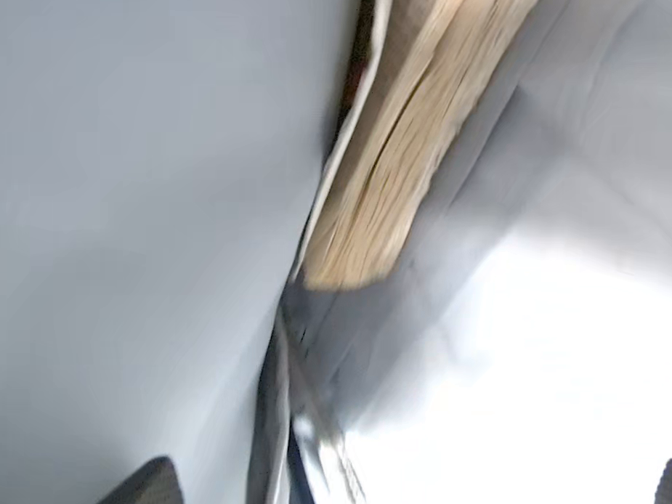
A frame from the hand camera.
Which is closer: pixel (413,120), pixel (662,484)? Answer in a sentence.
It's pixel (662,484).
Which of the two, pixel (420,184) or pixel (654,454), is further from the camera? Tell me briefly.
Pixel (420,184), by depth.
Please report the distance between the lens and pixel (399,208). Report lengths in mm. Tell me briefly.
224 mm or so.
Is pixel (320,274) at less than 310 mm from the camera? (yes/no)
yes
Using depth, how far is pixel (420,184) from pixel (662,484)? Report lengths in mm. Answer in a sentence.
The distance is about 150 mm.
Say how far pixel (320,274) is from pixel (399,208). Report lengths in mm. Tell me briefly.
Somewhere around 46 mm.
